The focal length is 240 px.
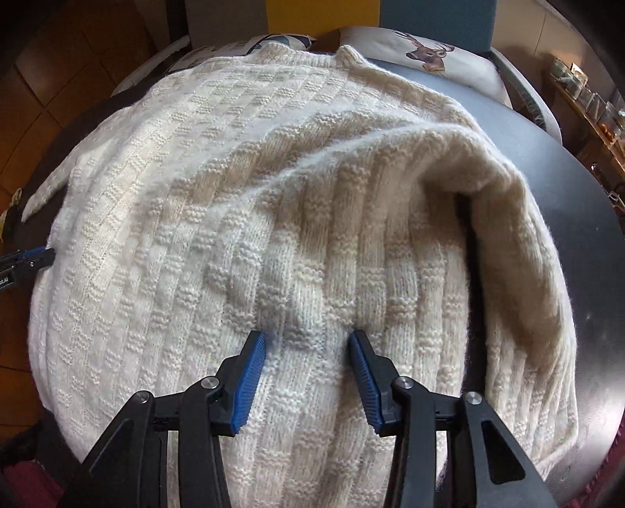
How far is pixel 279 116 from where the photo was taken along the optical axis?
0.161 metres

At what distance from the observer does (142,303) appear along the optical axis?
128 mm

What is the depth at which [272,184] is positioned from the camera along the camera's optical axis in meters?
0.137

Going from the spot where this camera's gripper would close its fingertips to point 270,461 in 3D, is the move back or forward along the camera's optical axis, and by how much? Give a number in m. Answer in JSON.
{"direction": "back", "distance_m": 0.031}

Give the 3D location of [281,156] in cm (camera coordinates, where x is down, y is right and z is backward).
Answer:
(-7.6, -1.7, -14.4)

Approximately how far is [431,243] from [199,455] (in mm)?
143

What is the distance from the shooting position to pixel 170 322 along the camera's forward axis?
12.5 cm

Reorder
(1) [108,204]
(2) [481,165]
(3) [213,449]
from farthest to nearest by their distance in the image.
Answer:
(1) [108,204] → (2) [481,165] → (3) [213,449]

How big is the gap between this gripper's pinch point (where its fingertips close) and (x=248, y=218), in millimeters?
75

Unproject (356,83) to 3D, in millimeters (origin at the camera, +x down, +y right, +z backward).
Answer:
(-186, 48, -179)

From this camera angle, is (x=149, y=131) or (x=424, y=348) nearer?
(x=424, y=348)

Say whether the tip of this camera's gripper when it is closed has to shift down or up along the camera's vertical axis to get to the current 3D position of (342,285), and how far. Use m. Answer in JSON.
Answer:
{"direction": "up", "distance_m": 0.029}

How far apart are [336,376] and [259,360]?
39 mm

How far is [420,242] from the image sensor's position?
0.410 ft

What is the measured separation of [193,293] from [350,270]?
9.1 cm

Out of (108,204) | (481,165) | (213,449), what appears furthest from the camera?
(108,204)

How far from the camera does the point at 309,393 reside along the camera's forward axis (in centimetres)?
11.0

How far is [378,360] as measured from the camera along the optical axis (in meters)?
0.091

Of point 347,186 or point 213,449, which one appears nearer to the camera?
point 213,449

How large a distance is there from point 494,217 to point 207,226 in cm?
17.6

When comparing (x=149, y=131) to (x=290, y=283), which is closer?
(x=290, y=283)

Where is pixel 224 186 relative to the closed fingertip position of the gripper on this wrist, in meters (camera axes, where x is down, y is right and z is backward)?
(-0.092, -0.056, -0.014)

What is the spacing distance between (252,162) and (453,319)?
0.516ft

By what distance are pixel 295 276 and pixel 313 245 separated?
0.062 ft

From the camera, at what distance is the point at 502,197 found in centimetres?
10.3

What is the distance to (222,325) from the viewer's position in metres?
0.121

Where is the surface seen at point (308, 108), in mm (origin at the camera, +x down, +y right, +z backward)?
(-131, 1, -161)
